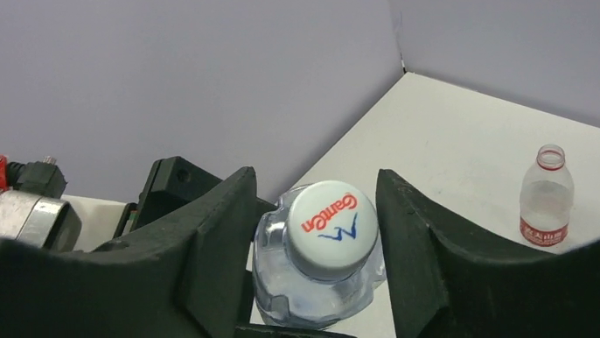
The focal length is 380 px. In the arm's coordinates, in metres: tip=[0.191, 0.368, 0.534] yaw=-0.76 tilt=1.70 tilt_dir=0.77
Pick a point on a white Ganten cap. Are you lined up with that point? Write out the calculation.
White Ganten cap: pixel (331, 220)
Going straight down, the gripper lands: below the picture
Offset right in the picture ≈ 0.007 m
Offset up in the picture ≈ -0.025 m, after correcting for the viewing angle (in raw pixels, the point is above the landing spot)
Picture right, in the arm's axes = (cos(yaw), sin(yaw)) = (cos(-0.76), sin(-0.76)) = (0.725, -0.689)
Picture up, in the arm's axes = (-sin(yaw), cos(yaw)) = (0.689, 0.725)
Move = offset right × picture right + offset up × picture up = 0.007 × (0.725, -0.689) + (-0.025) × (0.689, 0.725) = (-0.012, -0.023) m
Target = tip + move = (0.191, 0.368) + (-0.012, -0.023) = (0.179, 0.345) m
Length of the move = √((-0.012)² + (-0.023)²) = 0.026 m
Lined up (within 0.02 m)? 0.026 ≥ 0.02, so no
